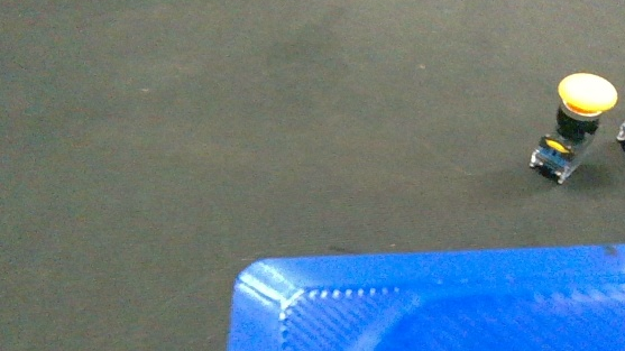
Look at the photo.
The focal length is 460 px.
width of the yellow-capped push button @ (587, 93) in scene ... 3.9 cm.
